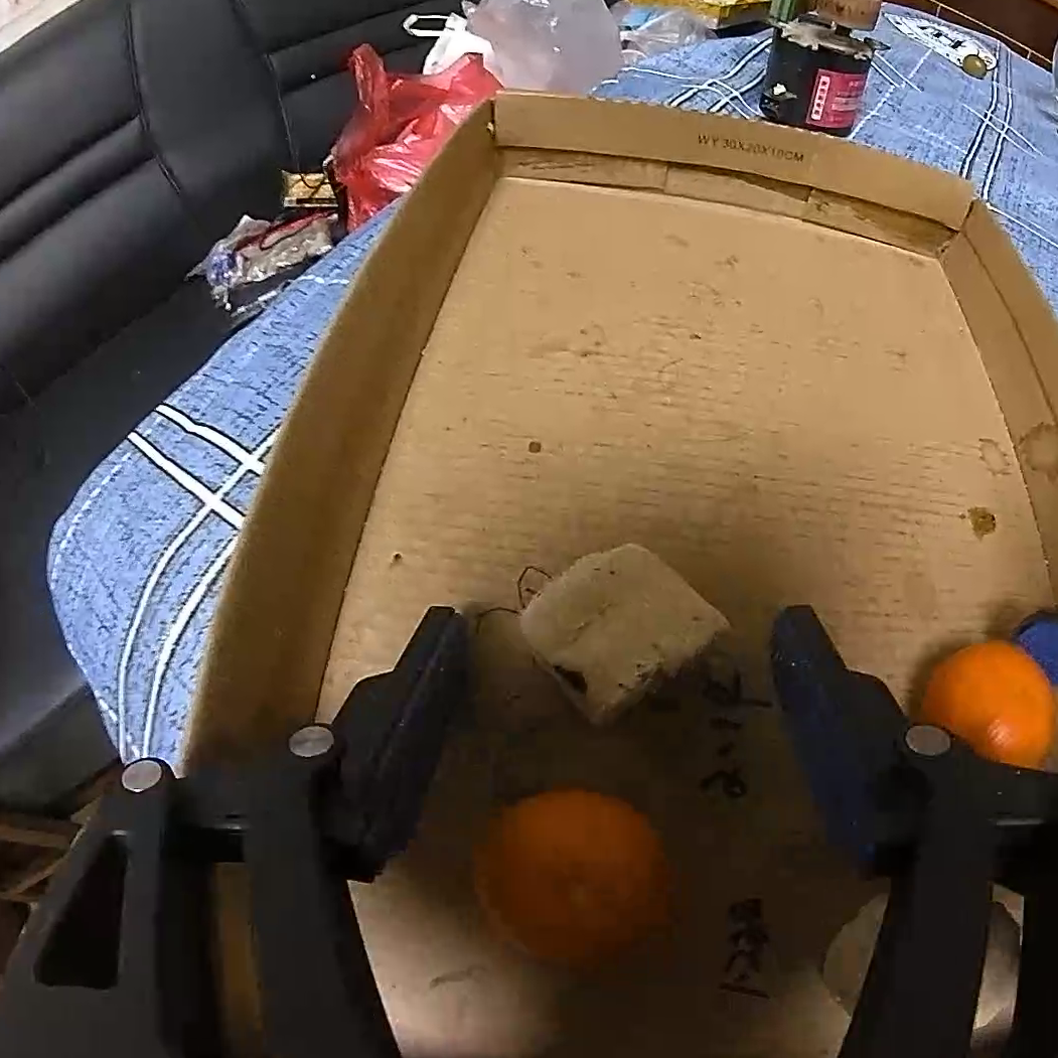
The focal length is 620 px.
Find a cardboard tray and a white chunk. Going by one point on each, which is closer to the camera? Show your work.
Cardboard tray: pixel (775, 358), depth ≈ 18.5 cm
White chunk: pixel (618, 622), depth ≈ 10.3 cm
Compare the depths: 10.3 < 18.5
Answer: white chunk
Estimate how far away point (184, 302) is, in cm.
69.1
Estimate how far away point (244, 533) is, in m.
0.098
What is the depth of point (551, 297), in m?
0.190
